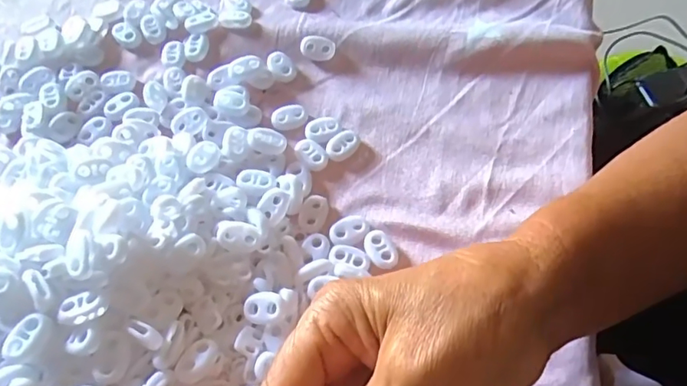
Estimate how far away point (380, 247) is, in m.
0.280
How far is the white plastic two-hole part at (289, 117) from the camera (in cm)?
32.3
